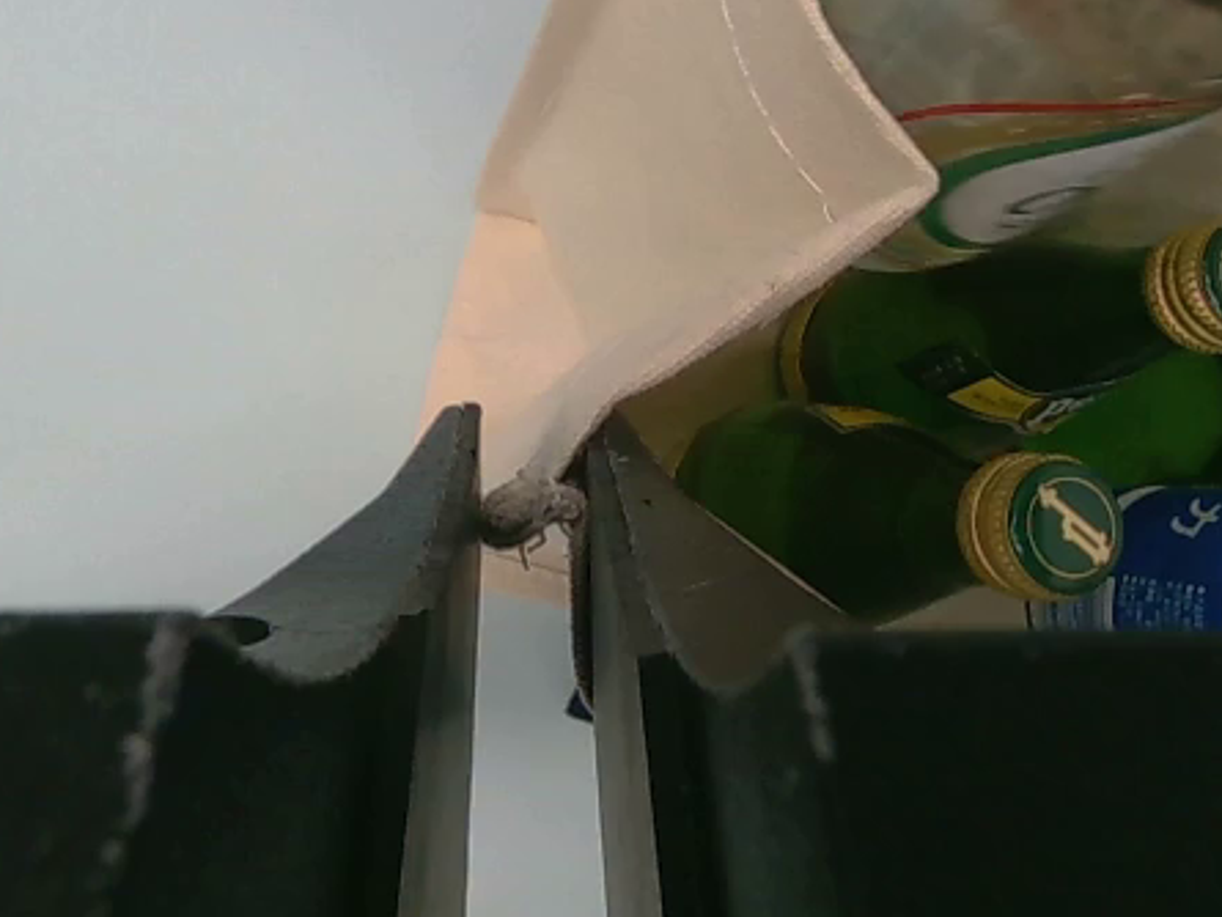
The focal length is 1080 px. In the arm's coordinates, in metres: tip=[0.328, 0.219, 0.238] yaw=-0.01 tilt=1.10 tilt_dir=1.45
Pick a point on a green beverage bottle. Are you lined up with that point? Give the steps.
Green beverage bottle: pixel (984, 350)
Spot straight below the gripper: (401, 484)
Offset right in the image ≈ 0.138 m
Offset up in the image ≈ 0.030 m
Image right, in the arm's axes = (cos(yaw), sin(yaw)) = (cos(-0.01), sin(-0.01)) = (1.000, -0.010)
Image up, in the arm's axes = (-sin(yaw), cos(yaw)) = (0.010, 1.000)
Move = offset right × image right + offset up × image up = 0.138 × (1.000, -0.010) + 0.030 × (0.010, 1.000) = (0.138, 0.029) m
Goal = tip + move = (0.328, 0.219) + (0.138, 0.029) = (0.466, 0.248) m
Distance to move = √(0.138² + 0.029²) = 0.141 m
Lined up (within 0.02 m)? 0.141 ≥ 0.02, so no
